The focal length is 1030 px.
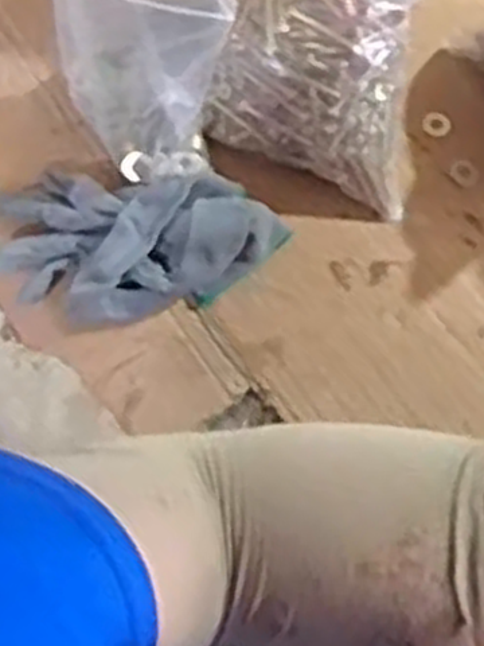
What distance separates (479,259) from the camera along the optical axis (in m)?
0.677

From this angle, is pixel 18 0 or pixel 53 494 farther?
pixel 18 0

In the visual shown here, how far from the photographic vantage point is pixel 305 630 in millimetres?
351

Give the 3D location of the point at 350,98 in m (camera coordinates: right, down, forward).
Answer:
(0.069, -0.142, 0.643)

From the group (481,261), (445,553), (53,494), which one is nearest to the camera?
(53,494)

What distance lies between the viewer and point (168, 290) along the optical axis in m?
0.636

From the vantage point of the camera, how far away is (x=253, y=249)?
65.3 cm

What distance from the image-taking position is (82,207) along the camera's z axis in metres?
0.658

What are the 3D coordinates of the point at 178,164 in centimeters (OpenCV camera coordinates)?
(-4.1, -10.2, 65.6)

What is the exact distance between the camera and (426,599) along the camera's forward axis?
13.44 inches

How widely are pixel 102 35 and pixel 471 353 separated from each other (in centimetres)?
30.7

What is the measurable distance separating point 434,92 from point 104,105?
23.7 centimetres

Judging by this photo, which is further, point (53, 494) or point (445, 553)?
point (445, 553)

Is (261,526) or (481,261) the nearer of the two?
(261,526)

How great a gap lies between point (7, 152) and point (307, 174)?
0.685ft

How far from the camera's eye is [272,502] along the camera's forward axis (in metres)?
0.346

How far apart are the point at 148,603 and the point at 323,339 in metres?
0.380

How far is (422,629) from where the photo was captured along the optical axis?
0.346 m

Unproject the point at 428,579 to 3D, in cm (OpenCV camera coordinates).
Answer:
(5.8, 7.9, 34.0)

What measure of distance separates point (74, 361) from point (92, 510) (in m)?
0.371

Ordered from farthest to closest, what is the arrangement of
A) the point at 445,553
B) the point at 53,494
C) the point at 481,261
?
the point at 481,261 > the point at 445,553 > the point at 53,494

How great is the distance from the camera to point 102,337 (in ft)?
2.152

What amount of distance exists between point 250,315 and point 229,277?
29 millimetres
